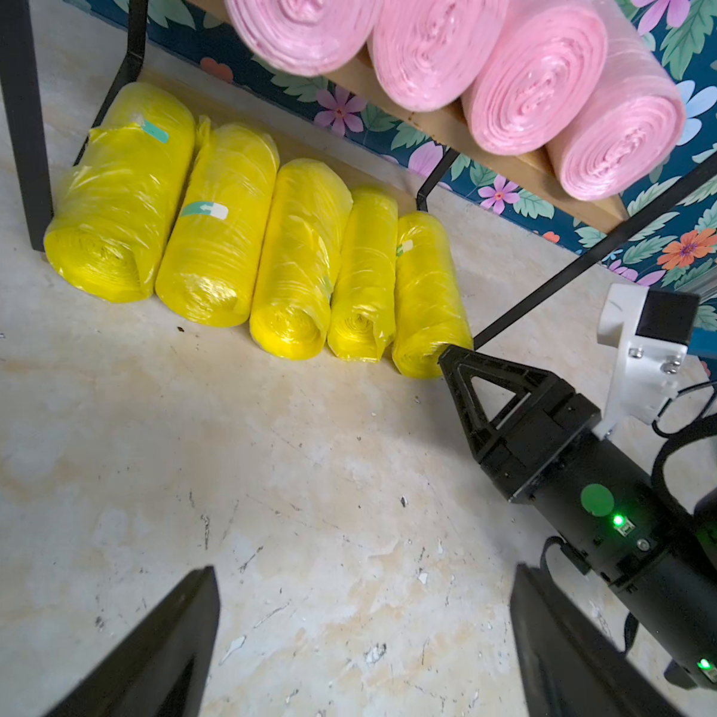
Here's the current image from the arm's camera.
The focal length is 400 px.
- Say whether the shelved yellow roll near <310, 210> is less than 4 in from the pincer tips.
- No.
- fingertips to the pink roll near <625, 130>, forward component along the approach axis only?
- Around 12.2 cm forward.
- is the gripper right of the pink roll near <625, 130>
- No.
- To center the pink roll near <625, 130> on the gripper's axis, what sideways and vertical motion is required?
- It's 10.3 cm right and 9.3 cm up in the gripper's frame.
